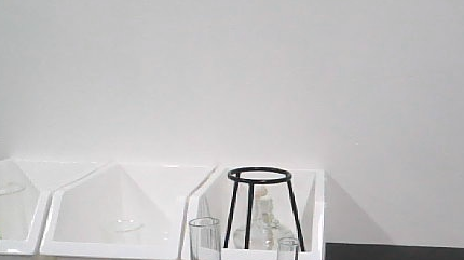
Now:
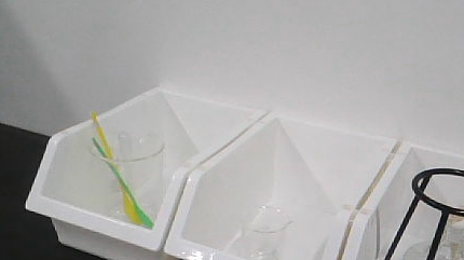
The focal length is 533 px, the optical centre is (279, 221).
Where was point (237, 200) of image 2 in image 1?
[95, 222]
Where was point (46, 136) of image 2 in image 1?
out of view
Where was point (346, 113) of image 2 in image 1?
[173, 152]
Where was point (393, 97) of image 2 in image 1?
[205, 134]
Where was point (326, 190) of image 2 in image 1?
[168, 215]
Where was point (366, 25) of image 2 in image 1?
[175, 85]
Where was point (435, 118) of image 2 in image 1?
[237, 144]
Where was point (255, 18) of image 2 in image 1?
[89, 90]
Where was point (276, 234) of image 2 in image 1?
[132, 233]
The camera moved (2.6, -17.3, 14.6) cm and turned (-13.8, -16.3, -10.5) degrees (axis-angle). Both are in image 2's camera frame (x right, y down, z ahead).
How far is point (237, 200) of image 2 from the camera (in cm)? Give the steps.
In image 1: (95, 222)
Lens distortion: small
Without the rotation = (95, 222) rotated by (13.8, 16.3, 10.5) degrees = (264, 75)
Shift in y = 75 − 200 = -125 px
Pixels from centre = 75 − 221 = -146 px
Depth = (focal length × move down − pixels from centre × move ahead) / shift = (533 × (-17.3) − (-146) × 14.6) / (-125) = (-9220.9 − (-2131.6)) / (-125) = -7089.3 / (-125) = 56.7 cm
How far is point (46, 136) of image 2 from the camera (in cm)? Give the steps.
In image 1: out of view, so can't triangulate
Estimated depth ≈ 79.5 cm
